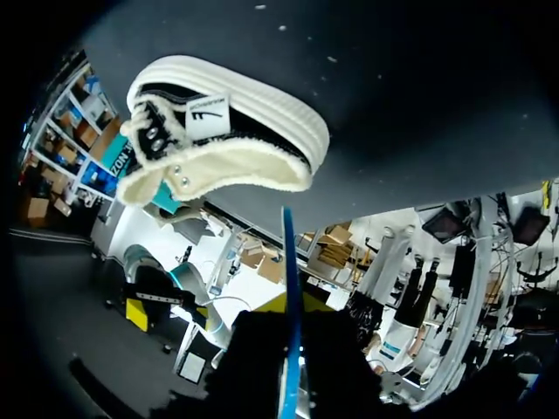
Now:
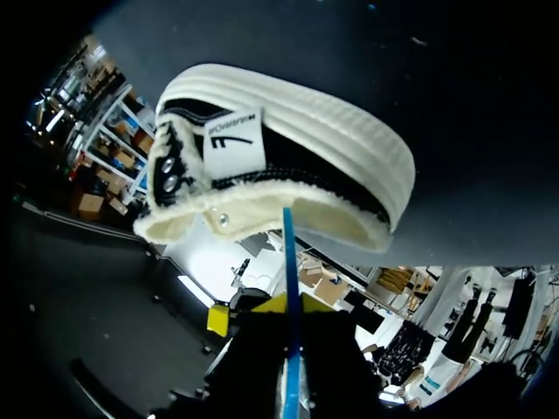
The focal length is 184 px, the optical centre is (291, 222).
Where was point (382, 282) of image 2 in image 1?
[323, 258]
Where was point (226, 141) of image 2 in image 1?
[203, 115]
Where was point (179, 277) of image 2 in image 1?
[126, 275]
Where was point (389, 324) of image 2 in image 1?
[336, 298]
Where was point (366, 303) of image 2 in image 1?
[310, 280]
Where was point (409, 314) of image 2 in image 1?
[354, 286]
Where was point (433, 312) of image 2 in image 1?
[378, 282]
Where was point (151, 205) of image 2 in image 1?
[142, 162]
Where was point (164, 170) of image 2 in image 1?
[149, 137]
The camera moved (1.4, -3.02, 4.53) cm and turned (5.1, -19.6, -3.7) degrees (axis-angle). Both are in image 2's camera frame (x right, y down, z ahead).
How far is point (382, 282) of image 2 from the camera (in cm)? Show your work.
In image 1: (323, 258)
Lens distortion: too large to triangulate
Depth by eye: about 262.6 cm
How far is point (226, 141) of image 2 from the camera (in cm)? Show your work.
In image 1: (203, 115)
Lens distortion: too large to triangulate
Depth by eye: about 8.3 cm
